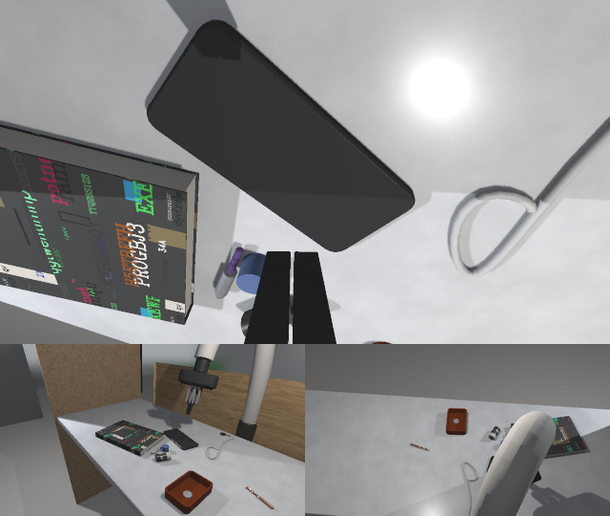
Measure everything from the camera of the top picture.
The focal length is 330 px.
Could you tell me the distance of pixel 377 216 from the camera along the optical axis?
0.695ft

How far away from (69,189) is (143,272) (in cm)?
8.3

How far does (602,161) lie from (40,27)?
312mm

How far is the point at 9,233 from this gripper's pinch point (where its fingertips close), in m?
0.26

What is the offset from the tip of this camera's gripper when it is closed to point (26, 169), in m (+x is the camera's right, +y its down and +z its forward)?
(-0.168, -0.031, 0.100)

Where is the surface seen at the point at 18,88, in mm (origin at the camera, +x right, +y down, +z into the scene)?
(-170, -49, 192)

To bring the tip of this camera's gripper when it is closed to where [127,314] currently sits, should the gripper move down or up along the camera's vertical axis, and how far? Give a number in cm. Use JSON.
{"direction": "down", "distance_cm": 11.6}

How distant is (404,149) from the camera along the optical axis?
7.49 inches

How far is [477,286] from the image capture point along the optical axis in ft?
0.84

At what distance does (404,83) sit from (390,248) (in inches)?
4.94

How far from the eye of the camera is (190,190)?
21.2cm

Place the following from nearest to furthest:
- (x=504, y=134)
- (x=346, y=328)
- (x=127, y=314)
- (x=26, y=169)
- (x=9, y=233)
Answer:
(x=504, y=134) → (x=26, y=169) → (x=9, y=233) → (x=346, y=328) → (x=127, y=314)

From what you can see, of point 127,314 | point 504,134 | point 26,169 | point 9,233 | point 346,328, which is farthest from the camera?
point 127,314

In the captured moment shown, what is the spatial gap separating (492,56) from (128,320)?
0.39 meters

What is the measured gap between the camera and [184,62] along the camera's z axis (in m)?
0.16

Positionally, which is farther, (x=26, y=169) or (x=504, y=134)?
(x=26, y=169)

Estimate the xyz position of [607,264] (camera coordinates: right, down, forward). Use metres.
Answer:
(0.211, 0.064, 0.227)

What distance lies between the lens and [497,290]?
256mm

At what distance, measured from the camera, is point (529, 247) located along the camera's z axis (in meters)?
0.23

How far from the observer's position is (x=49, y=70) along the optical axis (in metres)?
0.18

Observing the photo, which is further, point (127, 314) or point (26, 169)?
point (127, 314)

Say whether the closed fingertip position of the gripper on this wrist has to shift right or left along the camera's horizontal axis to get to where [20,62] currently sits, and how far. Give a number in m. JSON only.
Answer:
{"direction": "left", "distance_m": 0.155}

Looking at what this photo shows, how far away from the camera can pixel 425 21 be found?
5.90 inches

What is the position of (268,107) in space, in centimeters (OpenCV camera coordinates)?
(-2.0, -3.4, 17.4)

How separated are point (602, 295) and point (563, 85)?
188 mm

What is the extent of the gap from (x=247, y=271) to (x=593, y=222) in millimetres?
233
